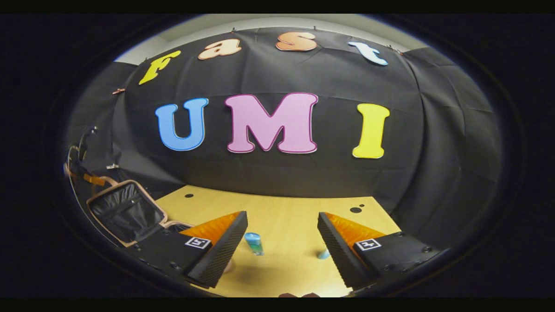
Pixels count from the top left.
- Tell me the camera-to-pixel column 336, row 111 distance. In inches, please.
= 19.7
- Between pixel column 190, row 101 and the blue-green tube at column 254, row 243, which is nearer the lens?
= blue-green tube at column 254, row 243
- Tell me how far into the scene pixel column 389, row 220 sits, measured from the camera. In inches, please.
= 15.4
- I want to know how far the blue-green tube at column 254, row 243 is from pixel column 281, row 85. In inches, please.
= 23.6
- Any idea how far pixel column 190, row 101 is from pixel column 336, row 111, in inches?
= 27.2
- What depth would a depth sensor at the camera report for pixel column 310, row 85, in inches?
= 18.9
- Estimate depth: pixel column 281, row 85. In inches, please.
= 19.4
